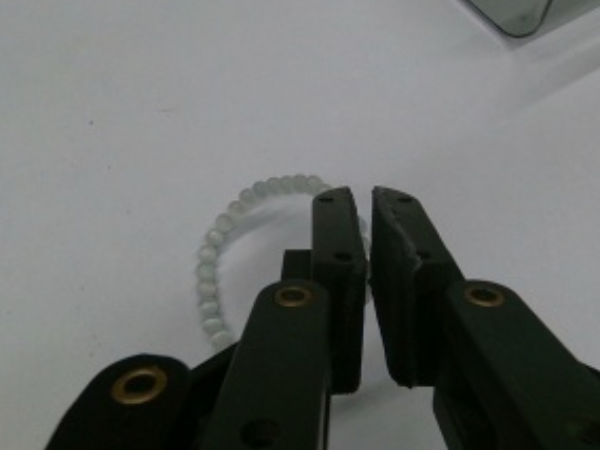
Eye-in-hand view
**How much extra depth does the spot at (205, 328) have over the spot at (448, 425)? Round it. Reply in plain English.**
Depth-wise, the spot at (205, 328) exceeds the spot at (448, 425) by 3 inches.

**What depth would a depth sensor at the camera report for the spot at (117, 119)? Round it. Reply in plain English.**
From where the picture was taken, the spot at (117, 119) is about 7 inches away.

**the spot at (146, 157) or the spot at (96, 332) nearer to camera
Reply in plain English.**
Between the spot at (96, 332) and the spot at (146, 157), the nearer to the camera turns out to be the spot at (96, 332).

**I want to know how far the spot at (142, 83) is from the camera. Round it. Reply in plain English.**
Measured from the camera, the spot at (142, 83) is 7 inches away.

**is the spot at (155, 45) closer than 3.5 inches to the camera
(yes/no)**
no

**Find the distance between the spot at (448, 425) and the spot at (146, 157). Round it. Reply in plain English.**
Between the spot at (448, 425) and the spot at (146, 157), the distance is 6 inches.

